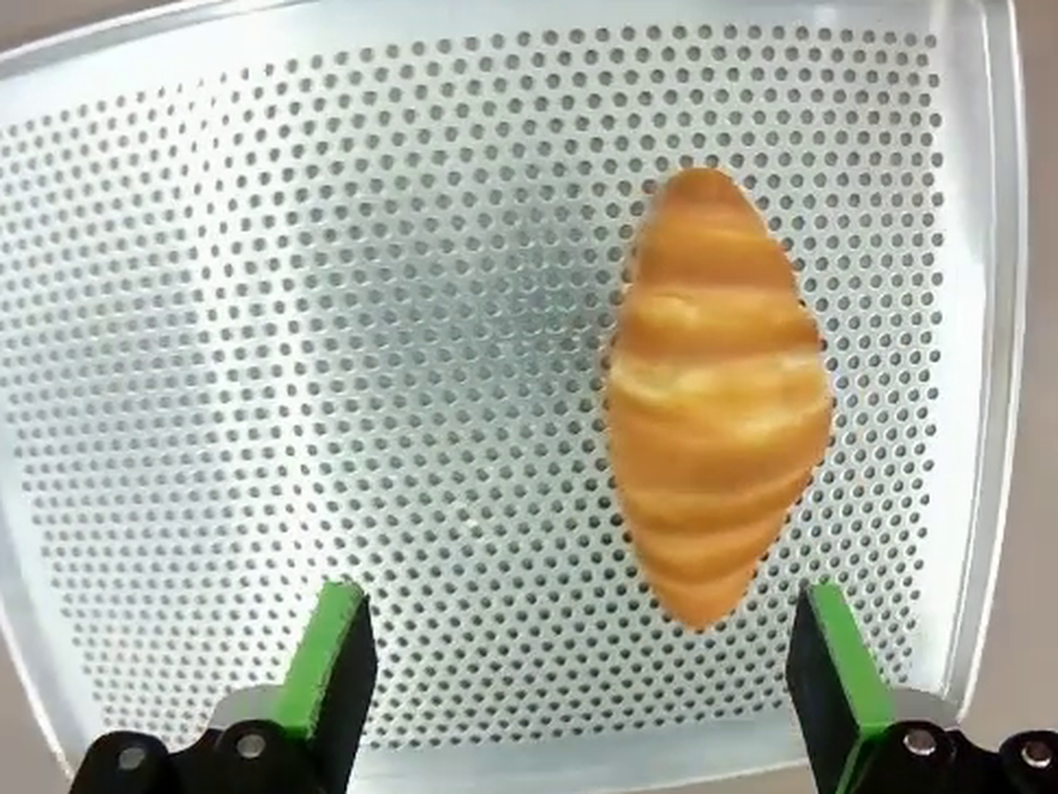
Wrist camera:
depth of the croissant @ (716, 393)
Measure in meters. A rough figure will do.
0.21
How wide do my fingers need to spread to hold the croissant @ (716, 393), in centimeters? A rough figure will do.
7
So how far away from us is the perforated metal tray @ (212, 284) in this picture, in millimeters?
240
